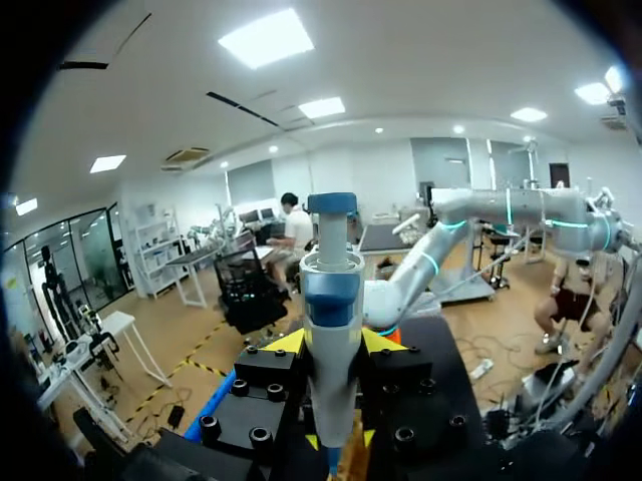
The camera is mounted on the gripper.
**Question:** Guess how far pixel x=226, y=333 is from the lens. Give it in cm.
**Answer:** 210.2

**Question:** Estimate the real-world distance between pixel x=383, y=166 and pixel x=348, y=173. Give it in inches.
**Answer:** 36.0

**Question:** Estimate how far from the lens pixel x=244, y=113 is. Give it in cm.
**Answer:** 234.1

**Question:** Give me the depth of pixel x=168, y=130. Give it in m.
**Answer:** 1.914

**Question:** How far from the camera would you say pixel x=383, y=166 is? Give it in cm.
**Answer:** 496.4

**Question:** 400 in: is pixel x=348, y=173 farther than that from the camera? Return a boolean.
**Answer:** False

